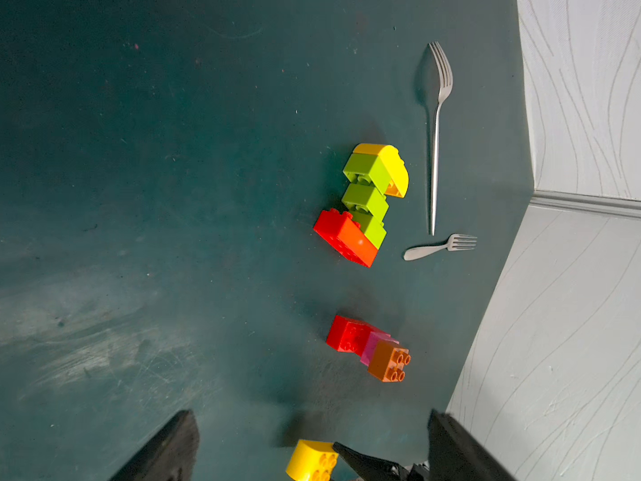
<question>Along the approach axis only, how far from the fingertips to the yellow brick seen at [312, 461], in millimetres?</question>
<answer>127 mm</answer>
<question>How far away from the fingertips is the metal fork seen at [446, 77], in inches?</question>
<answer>14.6 in</answer>
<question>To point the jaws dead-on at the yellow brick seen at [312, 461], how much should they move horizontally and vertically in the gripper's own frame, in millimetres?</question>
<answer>3 mm left / 227 mm down</answer>
